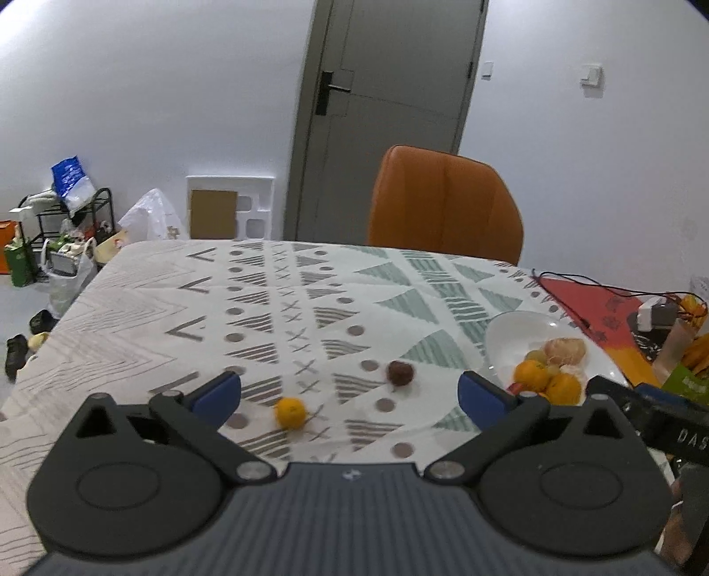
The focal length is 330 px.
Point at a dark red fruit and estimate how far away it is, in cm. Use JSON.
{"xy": [400, 372], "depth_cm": 29.1}
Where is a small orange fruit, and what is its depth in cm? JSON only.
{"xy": [290, 412], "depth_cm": 23.3}
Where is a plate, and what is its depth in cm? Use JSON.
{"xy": [510, 337], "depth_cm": 35.2}
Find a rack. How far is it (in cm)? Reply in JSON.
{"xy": [110, 210], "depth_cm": 140.3}
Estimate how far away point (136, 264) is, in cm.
39.2
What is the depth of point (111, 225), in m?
1.45
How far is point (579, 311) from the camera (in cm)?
51.1
